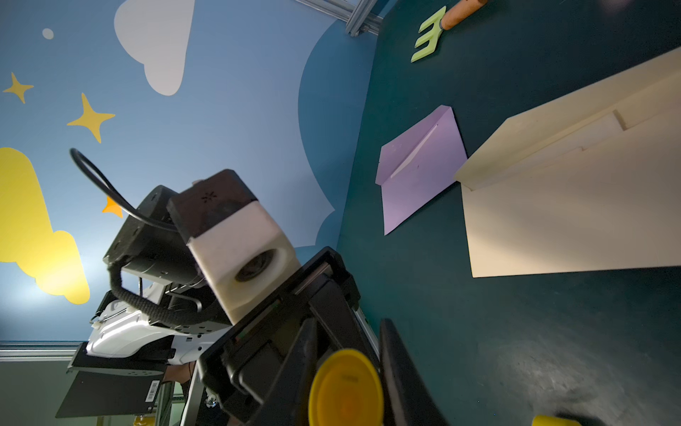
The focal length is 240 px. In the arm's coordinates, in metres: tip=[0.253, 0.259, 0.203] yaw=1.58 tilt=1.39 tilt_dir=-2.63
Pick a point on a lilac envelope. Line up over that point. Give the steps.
Lilac envelope: at (422, 158)
Spot straight below the gripper: (639, 350)
Error right in the picture ≈ -0.136 m
Error up in the picture ≈ 0.264 m
Picture right, in the arm's axes = (cos(yaw), sin(yaw)) = (cos(1.58), sin(1.58)) = (-0.009, 1.000)
Picture up, in the arm's axes = (-sin(yaw), cos(yaw)) = (-1.000, -0.009)
Move = error right · picture right + error up · picture up = -0.136 · (-0.009, 1.000) + 0.264 · (-1.000, -0.009) = (-0.263, -0.138) m
Goal = tip + move = (0.253, 0.259) + (-0.263, -0.138) = (-0.010, 0.121) m
Length of the move = √((-0.263)² + (-0.138)²) = 0.297 m
Lined up before the move (within 0.02 m)? 0.297 ≥ 0.02, so no
